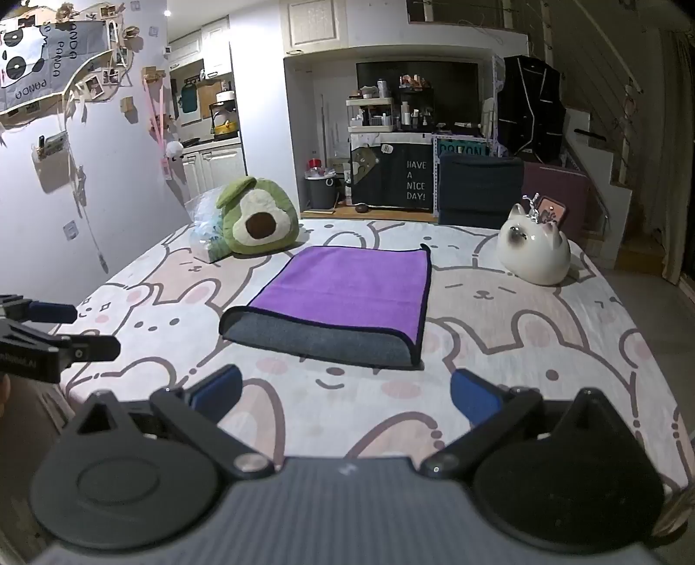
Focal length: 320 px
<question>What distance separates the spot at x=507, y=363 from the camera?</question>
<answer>0.39 m.</answer>
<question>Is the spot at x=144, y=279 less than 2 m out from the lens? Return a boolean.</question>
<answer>True</answer>
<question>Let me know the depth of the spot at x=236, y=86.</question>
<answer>1.98 m.</answer>
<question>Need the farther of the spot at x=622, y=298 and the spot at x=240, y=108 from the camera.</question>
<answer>The spot at x=240, y=108.</answer>
